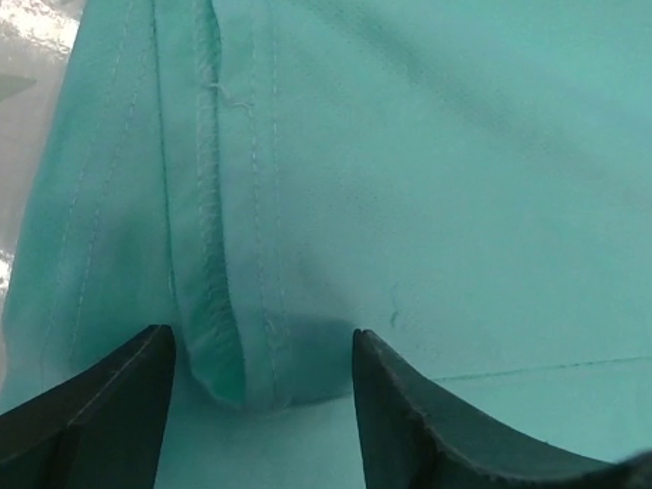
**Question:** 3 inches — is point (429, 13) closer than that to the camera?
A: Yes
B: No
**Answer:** B: No

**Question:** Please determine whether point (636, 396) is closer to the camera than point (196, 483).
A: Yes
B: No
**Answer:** B: No

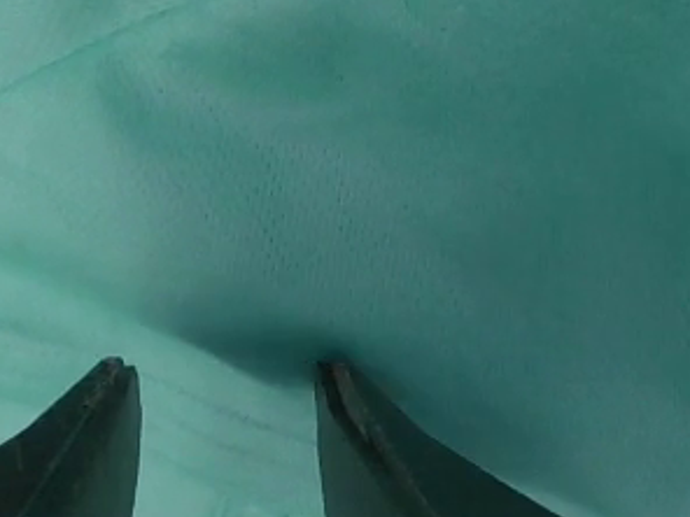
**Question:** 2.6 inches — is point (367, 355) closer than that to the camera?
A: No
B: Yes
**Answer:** A: No

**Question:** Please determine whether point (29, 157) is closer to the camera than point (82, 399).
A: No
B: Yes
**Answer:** A: No

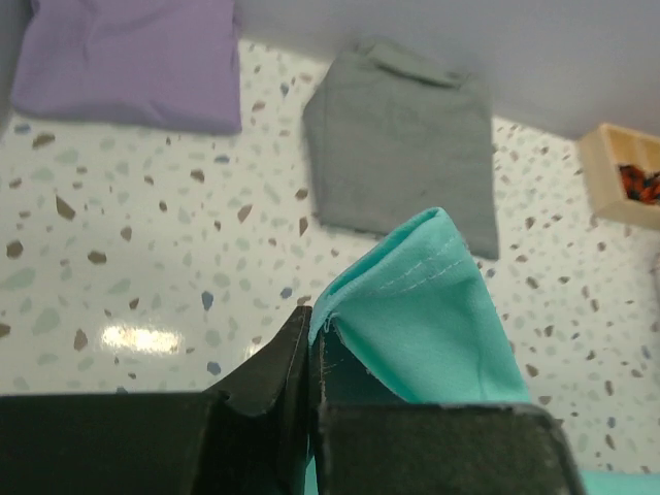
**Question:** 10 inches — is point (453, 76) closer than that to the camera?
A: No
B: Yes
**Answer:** A: No

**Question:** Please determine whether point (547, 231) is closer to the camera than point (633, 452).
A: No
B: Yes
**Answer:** A: No

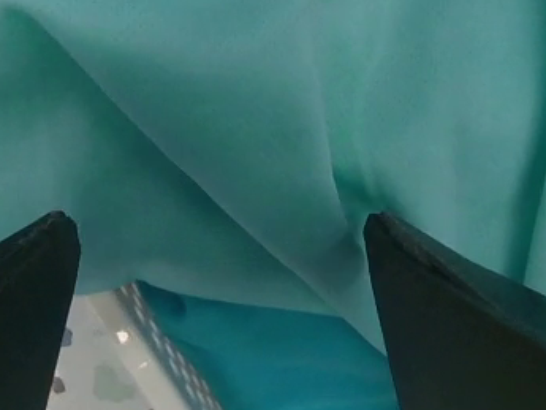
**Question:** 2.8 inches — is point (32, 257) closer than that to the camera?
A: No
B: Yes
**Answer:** A: No

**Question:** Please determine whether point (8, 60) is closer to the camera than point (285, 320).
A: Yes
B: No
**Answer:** A: Yes

